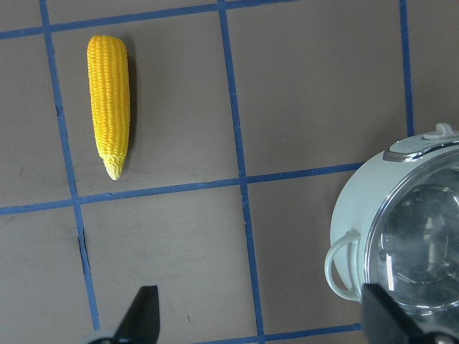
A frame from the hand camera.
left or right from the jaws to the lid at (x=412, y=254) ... Right
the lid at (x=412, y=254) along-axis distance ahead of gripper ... 0.263 m
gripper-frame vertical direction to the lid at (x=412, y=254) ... Down
